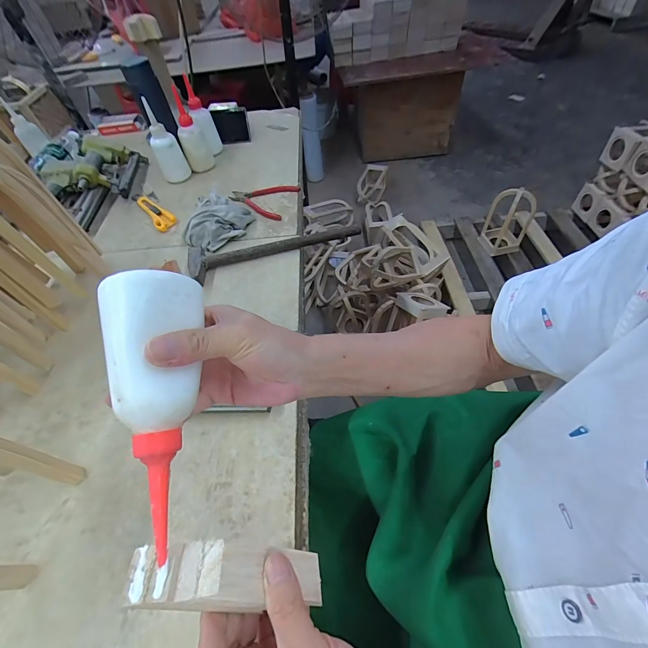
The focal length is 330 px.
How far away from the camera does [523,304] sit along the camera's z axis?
28.9 cm

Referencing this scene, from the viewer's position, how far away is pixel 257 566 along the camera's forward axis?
21.7cm

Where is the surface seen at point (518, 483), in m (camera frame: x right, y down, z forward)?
(0.163, 0.135, 0.276)

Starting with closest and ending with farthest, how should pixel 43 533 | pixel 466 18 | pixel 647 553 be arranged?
pixel 647 553, pixel 43 533, pixel 466 18

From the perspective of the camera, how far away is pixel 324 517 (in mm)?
497

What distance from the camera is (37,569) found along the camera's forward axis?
337mm

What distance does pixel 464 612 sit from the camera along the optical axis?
30.0 centimetres

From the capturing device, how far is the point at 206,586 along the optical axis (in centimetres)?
19.3

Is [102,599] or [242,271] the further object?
[242,271]

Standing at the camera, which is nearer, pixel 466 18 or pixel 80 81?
pixel 80 81

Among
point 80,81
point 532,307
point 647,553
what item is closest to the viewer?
point 647,553

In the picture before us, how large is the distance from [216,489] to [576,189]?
6.963 feet

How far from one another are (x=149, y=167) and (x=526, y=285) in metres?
0.929

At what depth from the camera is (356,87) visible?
72.36 inches

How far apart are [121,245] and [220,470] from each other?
0.530 meters

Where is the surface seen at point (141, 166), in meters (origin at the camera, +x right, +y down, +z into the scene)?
(-0.474, -0.410, 0.853)

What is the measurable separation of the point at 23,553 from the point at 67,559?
0.175 ft

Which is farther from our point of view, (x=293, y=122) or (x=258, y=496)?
(x=293, y=122)

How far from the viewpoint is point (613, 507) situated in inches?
8.03

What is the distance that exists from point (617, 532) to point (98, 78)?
87.84 inches

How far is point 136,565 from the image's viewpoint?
0.648 feet

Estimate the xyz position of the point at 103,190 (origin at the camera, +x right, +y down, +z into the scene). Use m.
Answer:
(-0.504, -0.305, 0.749)

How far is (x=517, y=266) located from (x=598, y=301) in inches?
50.97
